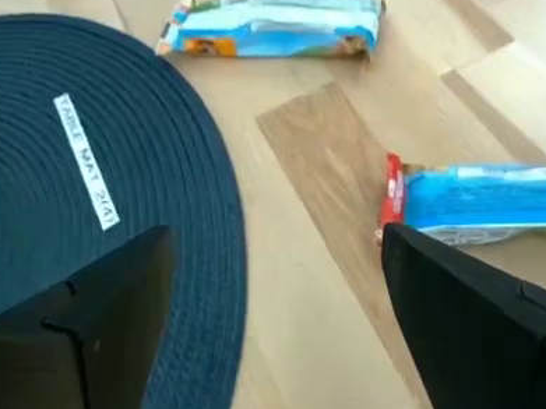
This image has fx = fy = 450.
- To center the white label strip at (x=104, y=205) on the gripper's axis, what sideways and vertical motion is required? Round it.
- 8 centimetres to the left and 4 centimetres down
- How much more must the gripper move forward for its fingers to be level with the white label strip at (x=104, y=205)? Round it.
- 11 centimetres
